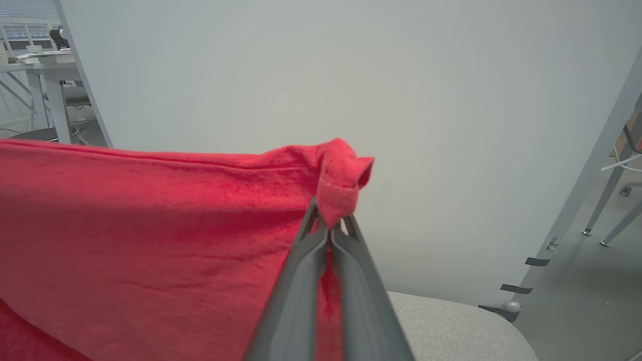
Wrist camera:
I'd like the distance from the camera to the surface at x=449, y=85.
17.4in
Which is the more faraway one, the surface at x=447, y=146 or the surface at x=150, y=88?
The surface at x=150, y=88
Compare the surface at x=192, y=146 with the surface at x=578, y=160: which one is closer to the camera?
The surface at x=578, y=160
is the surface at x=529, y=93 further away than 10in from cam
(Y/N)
Y
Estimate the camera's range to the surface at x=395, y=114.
19.4in
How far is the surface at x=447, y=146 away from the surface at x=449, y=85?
4.5in
